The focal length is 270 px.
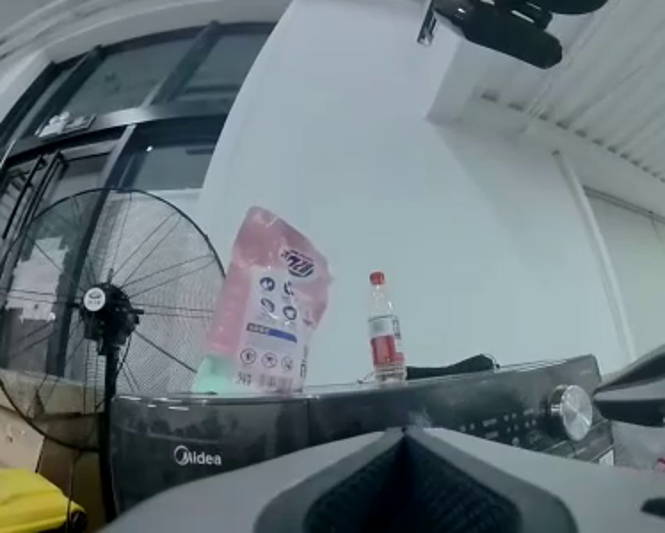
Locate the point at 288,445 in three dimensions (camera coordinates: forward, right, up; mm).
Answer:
(198, -42, -145)

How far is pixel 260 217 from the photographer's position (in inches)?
15.64

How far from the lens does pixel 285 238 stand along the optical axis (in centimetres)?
42.7

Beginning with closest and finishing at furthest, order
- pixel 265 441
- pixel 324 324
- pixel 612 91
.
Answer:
pixel 265 441 < pixel 324 324 < pixel 612 91

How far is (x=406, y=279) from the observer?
1109 mm

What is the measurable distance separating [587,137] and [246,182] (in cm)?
283.4

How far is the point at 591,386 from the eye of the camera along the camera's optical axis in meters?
0.22

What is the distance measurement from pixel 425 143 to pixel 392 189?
1.516 ft

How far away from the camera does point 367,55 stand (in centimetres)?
182.5

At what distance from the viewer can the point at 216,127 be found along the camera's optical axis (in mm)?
1861

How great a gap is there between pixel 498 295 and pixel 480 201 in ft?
1.83

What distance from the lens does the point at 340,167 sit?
1.32 metres

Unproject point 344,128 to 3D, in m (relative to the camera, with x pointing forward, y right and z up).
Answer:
(1.444, 0.041, 0.774)

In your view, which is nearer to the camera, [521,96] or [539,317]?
[539,317]

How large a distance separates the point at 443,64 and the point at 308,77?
2.839 ft

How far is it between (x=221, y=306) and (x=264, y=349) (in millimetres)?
75

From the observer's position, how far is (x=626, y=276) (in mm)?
1403

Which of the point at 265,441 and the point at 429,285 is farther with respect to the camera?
the point at 429,285

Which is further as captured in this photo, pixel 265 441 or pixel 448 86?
pixel 448 86

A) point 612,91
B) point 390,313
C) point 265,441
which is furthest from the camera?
point 612,91

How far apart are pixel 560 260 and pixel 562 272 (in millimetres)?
84

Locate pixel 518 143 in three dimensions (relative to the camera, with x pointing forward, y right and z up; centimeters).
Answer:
(161.4, 133.3, 97.5)

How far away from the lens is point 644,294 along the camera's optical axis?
4.423 feet
